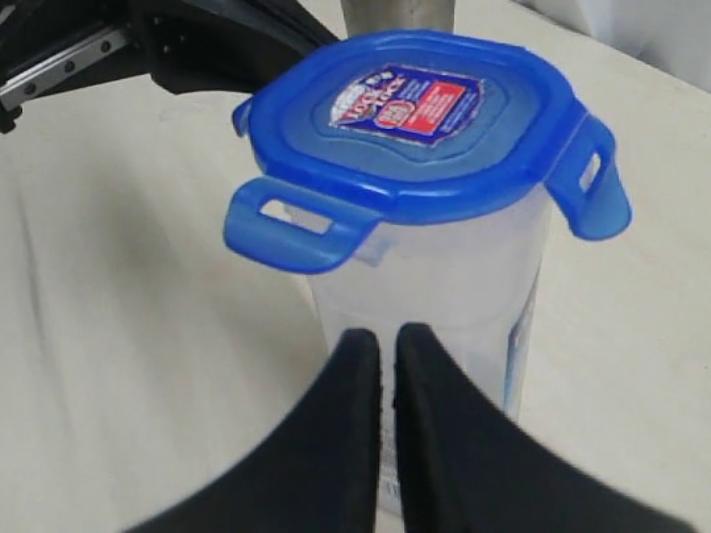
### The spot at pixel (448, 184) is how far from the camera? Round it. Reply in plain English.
From the viewpoint of this photo, the spot at pixel (448, 184) is 15 cm away.

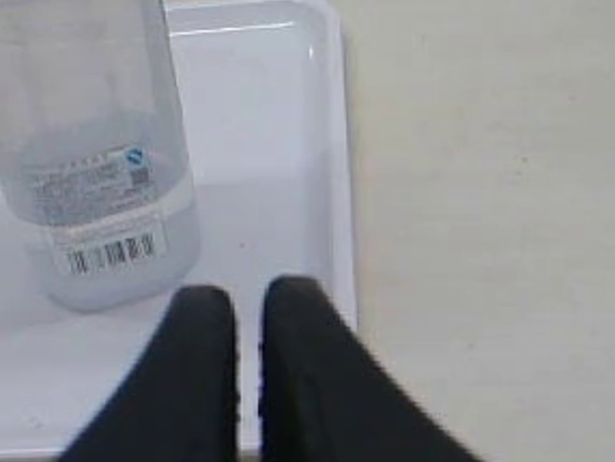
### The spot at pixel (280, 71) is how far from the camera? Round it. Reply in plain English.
From the viewpoint of this photo, the spot at pixel (280, 71) is 49 cm away.

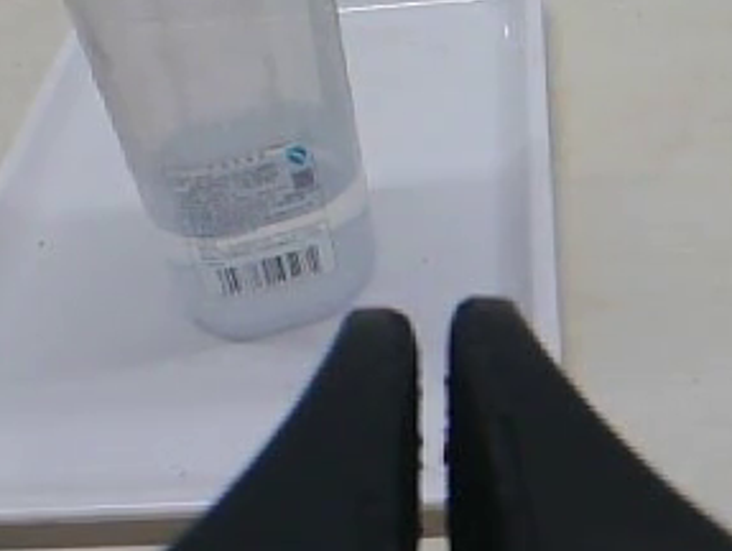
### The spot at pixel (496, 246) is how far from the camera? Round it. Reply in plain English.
From the viewpoint of this photo, the spot at pixel (496, 246) is 41 cm away.

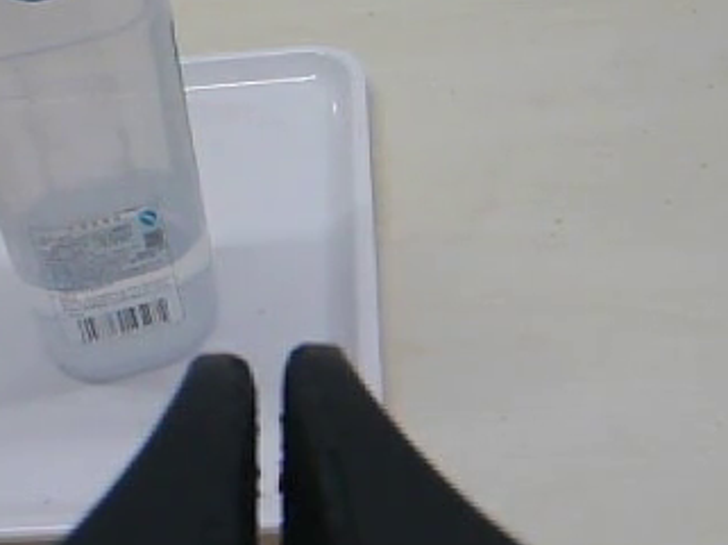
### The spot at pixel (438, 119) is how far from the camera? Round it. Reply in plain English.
From the viewpoint of this photo, the spot at pixel (438, 119) is 49 cm away.

